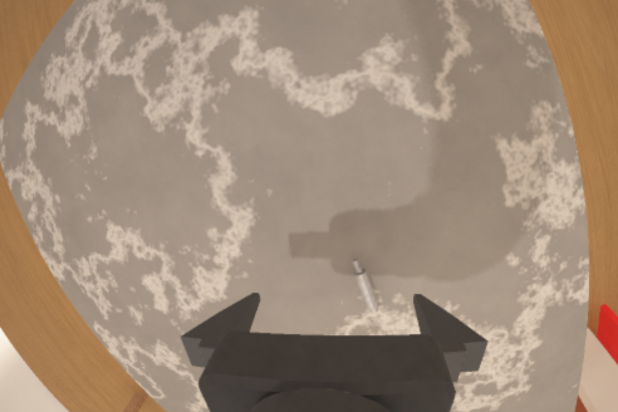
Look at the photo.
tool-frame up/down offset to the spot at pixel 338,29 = 16 cm up
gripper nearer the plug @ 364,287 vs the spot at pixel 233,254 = the plug @ 364,287
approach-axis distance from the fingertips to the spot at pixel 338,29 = 5 cm
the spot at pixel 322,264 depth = 24 cm
